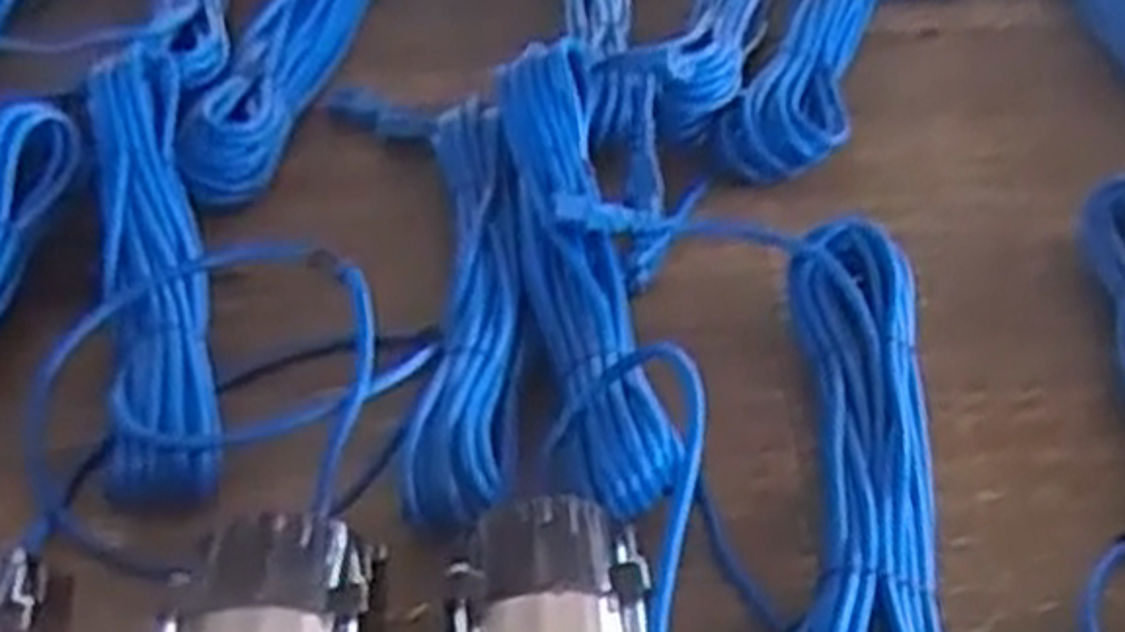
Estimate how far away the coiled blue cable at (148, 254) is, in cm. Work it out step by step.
Edges: (139, 44), (163, 506)
True size: about 26.2 cm
Size in pixels = sqrt((163 - 139)^2 + (506 - 44)^2) = 463 px
Focal length: about 1520 px
Distance from the camera = focal length * true size / size in pixels = 1520 * 26.2 / 463 = 86.0 cm
